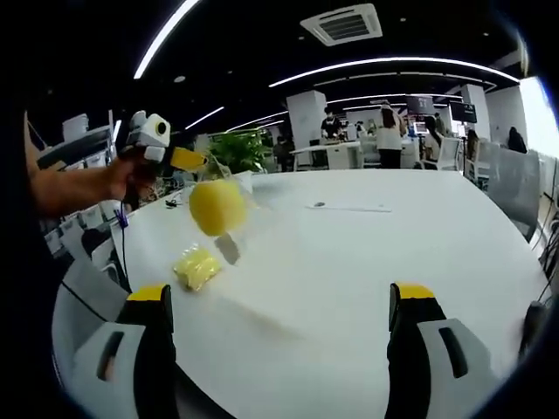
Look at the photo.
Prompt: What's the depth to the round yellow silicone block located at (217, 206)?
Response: 21.2 cm.

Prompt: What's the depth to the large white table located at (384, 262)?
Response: 29.7 cm.

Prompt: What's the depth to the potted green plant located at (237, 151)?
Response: 80.1 cm.

